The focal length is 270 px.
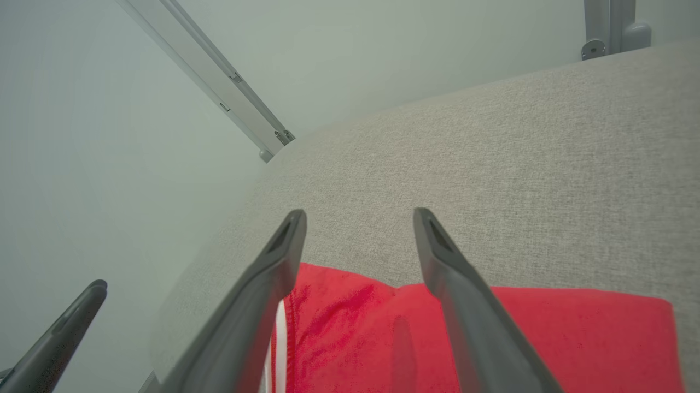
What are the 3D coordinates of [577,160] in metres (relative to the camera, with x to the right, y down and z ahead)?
(0.163, -0.025, 0.188)

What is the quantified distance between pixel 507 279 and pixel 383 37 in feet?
1.97

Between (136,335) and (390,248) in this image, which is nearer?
(390,248)

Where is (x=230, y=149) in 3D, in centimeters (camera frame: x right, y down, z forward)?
(-38.4, -15.1, 87.1)

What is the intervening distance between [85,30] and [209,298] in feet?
2.52

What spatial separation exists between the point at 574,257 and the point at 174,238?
833mm

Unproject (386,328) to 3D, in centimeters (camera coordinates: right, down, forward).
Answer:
(2.3, 8.1, 16.3)

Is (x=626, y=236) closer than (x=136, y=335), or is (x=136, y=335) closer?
(x=626, y=236)

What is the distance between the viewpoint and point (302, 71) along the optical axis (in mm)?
786

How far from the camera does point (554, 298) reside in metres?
0.12

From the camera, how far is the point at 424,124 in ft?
1.07

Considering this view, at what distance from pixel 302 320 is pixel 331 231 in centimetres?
10.9

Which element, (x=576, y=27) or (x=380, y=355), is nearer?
(x=380, y=355)

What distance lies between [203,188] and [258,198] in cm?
43.6

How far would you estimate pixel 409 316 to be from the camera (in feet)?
0.53

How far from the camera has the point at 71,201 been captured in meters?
0.58

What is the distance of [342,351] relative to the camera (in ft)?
0.55

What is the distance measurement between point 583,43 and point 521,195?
45.0 centimetres

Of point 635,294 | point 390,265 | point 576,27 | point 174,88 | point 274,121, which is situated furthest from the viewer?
point 274,121

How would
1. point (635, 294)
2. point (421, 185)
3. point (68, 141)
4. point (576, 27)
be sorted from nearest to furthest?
point (635, 294) < point (421, 185) < point (576, 27) < point (68, 141)

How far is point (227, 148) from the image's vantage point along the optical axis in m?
0.86

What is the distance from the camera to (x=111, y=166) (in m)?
0.65

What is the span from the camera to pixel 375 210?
0.27m
